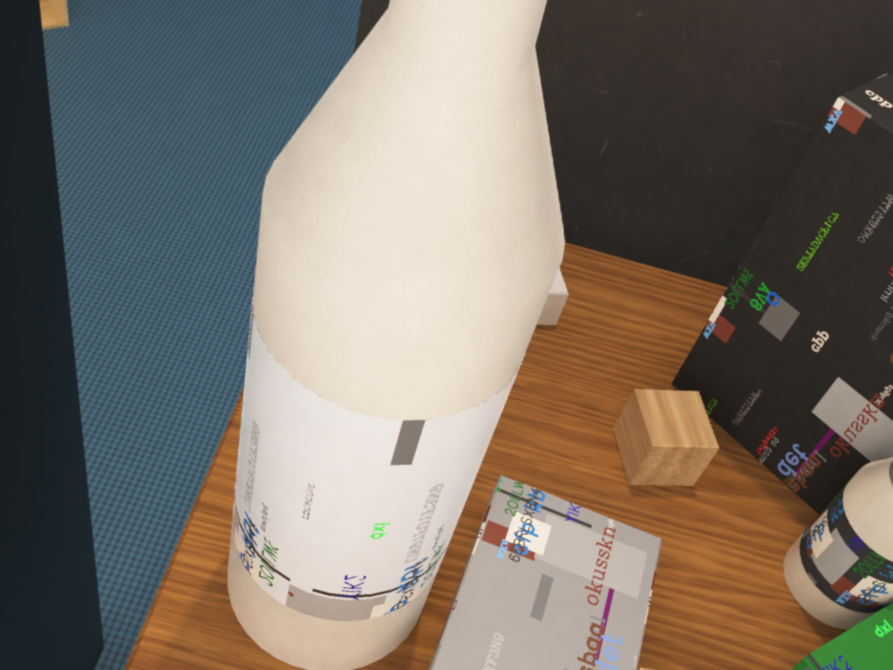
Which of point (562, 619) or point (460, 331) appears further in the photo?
point (562, 619)

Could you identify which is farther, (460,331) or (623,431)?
(623,431)

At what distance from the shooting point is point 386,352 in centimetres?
23.0

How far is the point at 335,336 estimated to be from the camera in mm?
231

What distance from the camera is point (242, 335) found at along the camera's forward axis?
137.4 centimetres

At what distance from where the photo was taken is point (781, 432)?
448 millimetres

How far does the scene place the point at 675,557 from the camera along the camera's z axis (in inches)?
16.54

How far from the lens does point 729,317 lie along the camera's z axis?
0.45m

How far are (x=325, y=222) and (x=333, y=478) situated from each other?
0.08 m

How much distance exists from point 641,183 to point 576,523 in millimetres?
275

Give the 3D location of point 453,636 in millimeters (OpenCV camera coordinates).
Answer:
(3, 106, 351)

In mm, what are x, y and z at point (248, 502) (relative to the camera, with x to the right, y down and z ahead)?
(-62, 52, 309)

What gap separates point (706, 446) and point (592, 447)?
0.171 feet

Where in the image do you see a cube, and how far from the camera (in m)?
(664, 437), 0.423 m

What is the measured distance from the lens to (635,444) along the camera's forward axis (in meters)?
0.44

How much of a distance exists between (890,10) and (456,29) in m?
0.40

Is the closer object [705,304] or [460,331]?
[460,331]

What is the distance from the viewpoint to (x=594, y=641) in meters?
0.36
